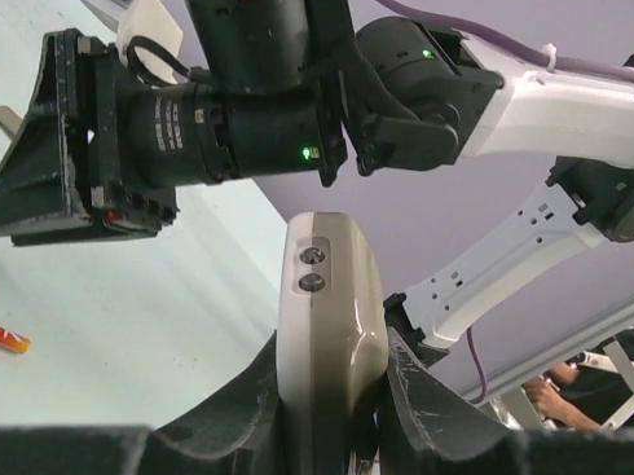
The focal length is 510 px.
If you measured from the camera, would the remote at (x=329, y=324) or pixel (x=290, y=0) be closer?
Answer:
remote at (x=329, y=324)
camera to pixel (x=70, y=255) distance pls
(Unit: centimetres)
Answer:
40.6
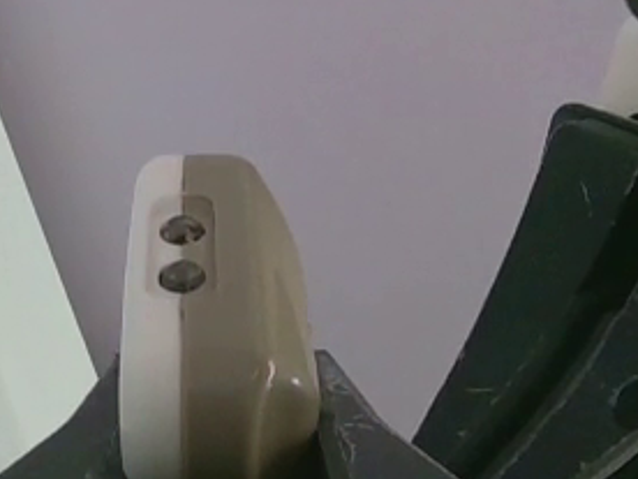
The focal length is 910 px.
If you measured from the camera, would the remote control at (x=216, y=322) or pixel (x=500, y=301) be closer?
Answer:
remote control at (x=216, y=322)
camera to pixel (x=398, y=262) distance pls
(Unit: centimetres)
Answer:
81.4
